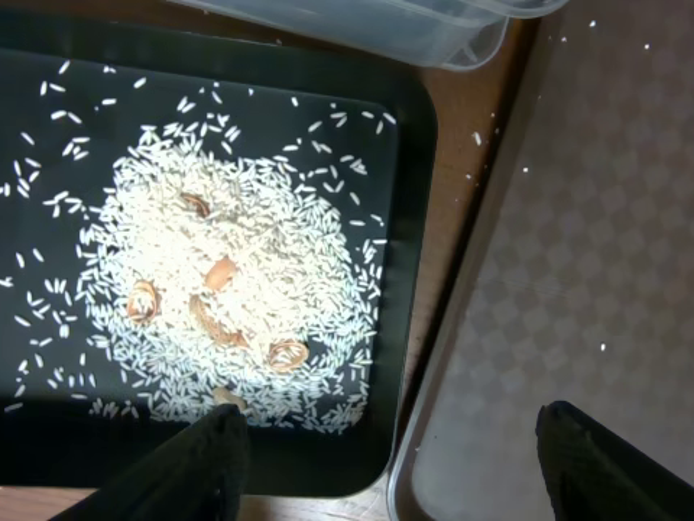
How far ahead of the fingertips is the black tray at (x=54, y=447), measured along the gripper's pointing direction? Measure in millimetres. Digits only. 88
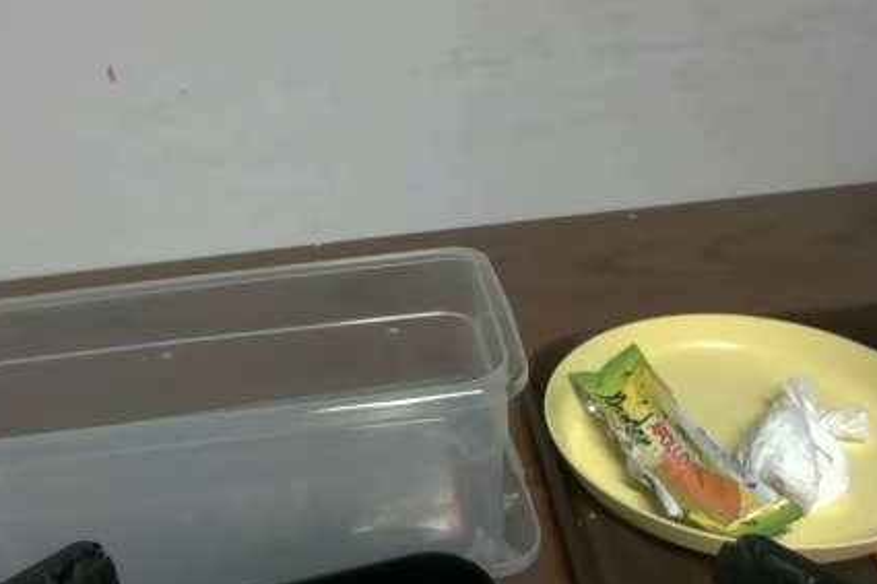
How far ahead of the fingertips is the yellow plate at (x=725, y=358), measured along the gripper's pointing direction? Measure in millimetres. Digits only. 274
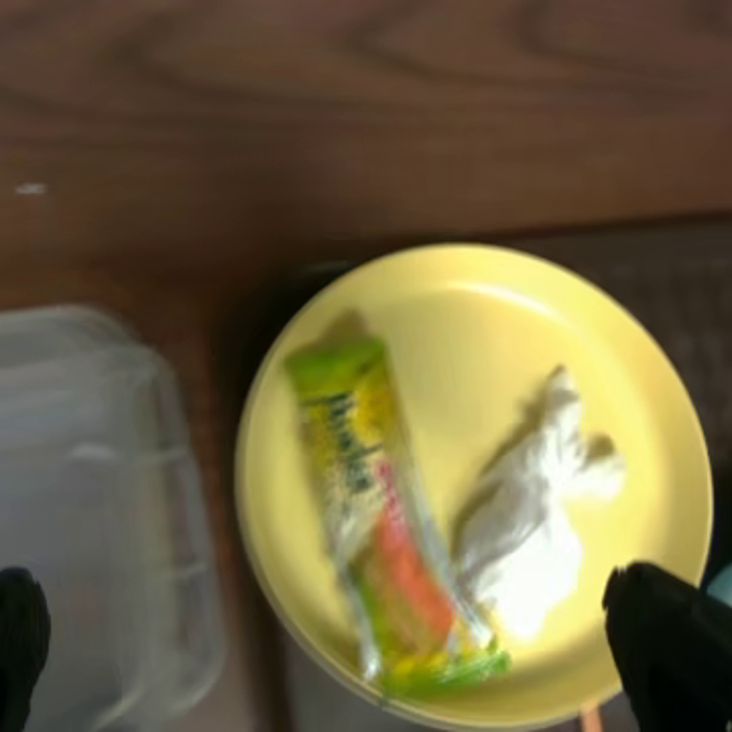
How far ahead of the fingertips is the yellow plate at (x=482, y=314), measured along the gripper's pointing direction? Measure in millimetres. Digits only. 199
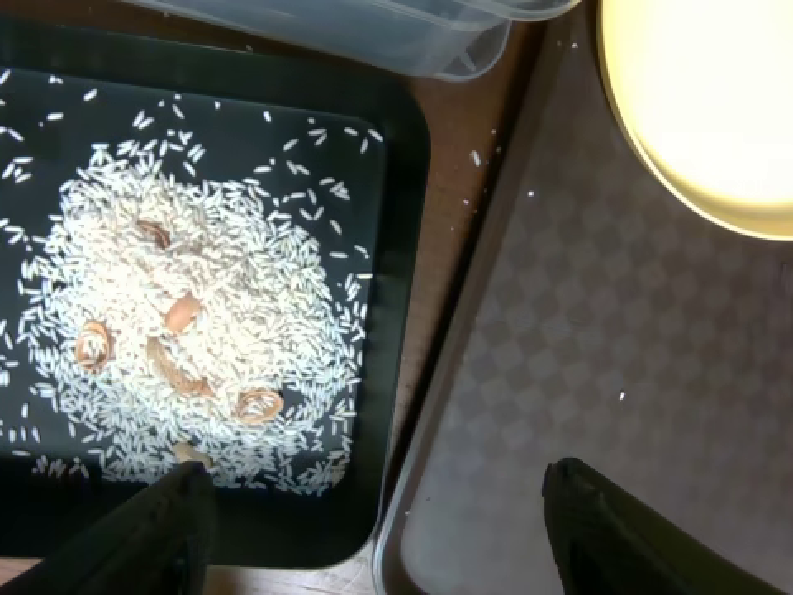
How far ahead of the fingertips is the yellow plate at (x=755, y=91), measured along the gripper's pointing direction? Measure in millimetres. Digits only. 177
